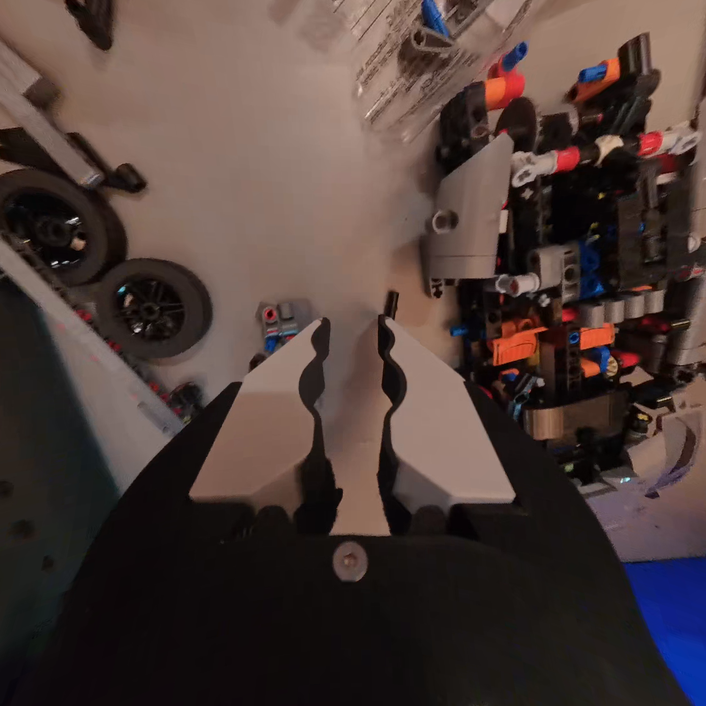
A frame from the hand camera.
Operator: The surface at (333, 98) nearer to the lens than the surface at (500, 448)?
Robot: nope
Operator: Can you tell how far the surface at (224, 95) is from the camera, in cm?
Robot: 12.6 cm
Operator: If you measured from the camera, would the surface at (431, 478) or the surface at (12, 81) be closer?
Robot: the surface at (431, 478)
Operator: Less than 7 cm between the lens and the surface at (398, 315)?
Robot: nope
Operator: Tell me if the surface at (520, 421) is beyond 20 cm from the camera.
Robot: nope
